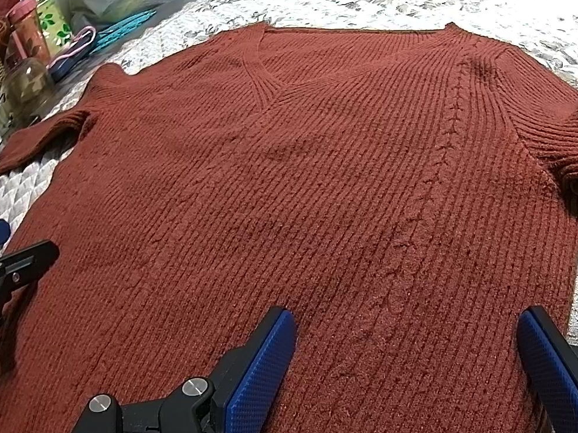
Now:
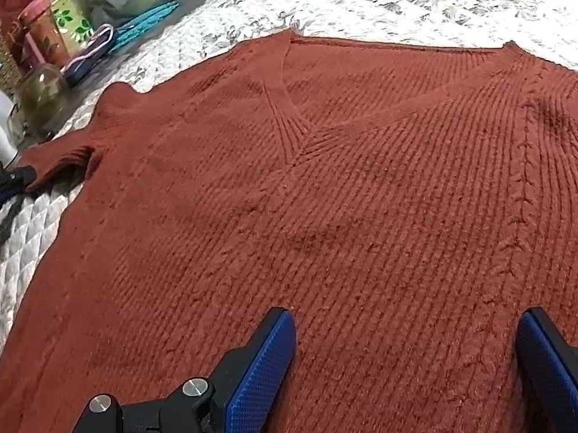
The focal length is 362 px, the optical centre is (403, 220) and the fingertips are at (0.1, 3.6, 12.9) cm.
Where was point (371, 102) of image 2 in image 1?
[333, 67]
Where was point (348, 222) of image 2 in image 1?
[313, 138]
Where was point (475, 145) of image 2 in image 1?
[416, 88]
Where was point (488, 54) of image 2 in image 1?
[432, 33]
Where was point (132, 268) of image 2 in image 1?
[125, 190]
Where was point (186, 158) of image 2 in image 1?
[175, 112]
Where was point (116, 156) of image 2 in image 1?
[110, 118]
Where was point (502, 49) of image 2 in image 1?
[444, 29]
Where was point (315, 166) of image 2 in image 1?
[286, 108]
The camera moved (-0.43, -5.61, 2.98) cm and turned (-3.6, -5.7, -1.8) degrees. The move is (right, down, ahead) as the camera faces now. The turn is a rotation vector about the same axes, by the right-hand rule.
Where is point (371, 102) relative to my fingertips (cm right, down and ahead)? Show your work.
Match in image 1: (333, 67)
Lens distortion: too large to triangulate
Depth by eye ≈ 21.0 cm
Right of the camera ≈ -1.9 cm
Down from the camera ≈ -7.2 cm
Offset = (right, down, depth) − fingertips = (-1.9, -7.2, 21.0) − (0.1, 3.6, 12.9) = (-2.0, -10.8, 8.1) cm
If I closed now, would that point be between the fingertips? no
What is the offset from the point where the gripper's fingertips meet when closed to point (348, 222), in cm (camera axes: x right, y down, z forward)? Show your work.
Match in image 1: (313, 138)
Lens distortion: small
Corrected for the turn = (313, 138) rotated by (3.6, 5.7, 1.8) degrees = (352, 113)
Parallax in y = 113 − 222 = -109 px
Pixels from centre = 113 − 220 = -107 px
Depth = (focal length × move down − pixels from centre × move ahead) / parallax = (362 × (-5.61) − (-107) × 2.98) / (-109) = (-2030.82 − (-318.86)) / (-109) = -1711.96 / (-109) = 15.7 cm
Right of the camera = (x − centre x) × depth / focal length = (348 − 403) × 15.7 / 362 = -2.4 cm
Down from the camera = (y − centre y) × depth / focal length = (222 − 220) × 15.7 / 362 = 0.1 cm
Offset = (right, down, depth) − fingertips = (-2.4, 0.1, 15.7) − (0.1, 3.6, 12.9) = (-2.5, -3.5, 2.8) cm
If I closed now, would that point be between the fingertips? no
